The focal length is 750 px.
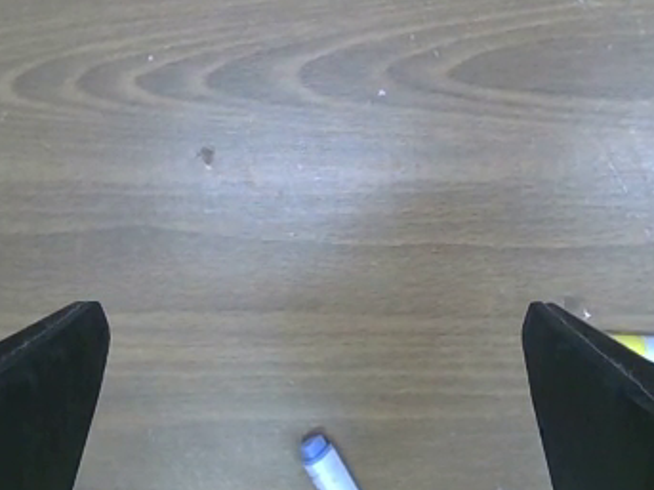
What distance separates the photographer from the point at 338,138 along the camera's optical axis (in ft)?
0.932

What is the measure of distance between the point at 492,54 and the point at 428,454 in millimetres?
154

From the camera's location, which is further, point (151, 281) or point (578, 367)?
point (151, 281)

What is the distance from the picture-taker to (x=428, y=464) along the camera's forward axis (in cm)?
28.8

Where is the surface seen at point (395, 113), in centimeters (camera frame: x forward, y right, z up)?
(28.2, 2.6, 5.0)

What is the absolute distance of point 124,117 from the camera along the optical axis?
0.953 ft

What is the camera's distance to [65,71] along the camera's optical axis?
0.291 m

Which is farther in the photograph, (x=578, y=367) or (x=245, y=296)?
(x=245, y=296)

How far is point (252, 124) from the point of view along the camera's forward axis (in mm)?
287

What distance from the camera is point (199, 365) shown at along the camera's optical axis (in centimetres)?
29.3

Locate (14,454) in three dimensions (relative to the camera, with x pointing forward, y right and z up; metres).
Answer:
(0.112, -0.046, -0.031)

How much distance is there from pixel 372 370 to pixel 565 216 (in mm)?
94

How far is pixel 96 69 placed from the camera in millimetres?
290

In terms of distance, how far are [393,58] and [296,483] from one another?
0.168m

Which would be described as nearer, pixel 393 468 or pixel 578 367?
pixel 578 367

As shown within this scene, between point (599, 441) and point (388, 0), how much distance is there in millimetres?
211

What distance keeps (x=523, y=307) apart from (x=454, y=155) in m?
0.063

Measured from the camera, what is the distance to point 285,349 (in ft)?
0.951

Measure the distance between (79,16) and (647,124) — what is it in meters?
0.221

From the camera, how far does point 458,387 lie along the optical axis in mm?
285

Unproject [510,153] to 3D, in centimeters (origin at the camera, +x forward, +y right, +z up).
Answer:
(27.9, 6.9, 3.5)
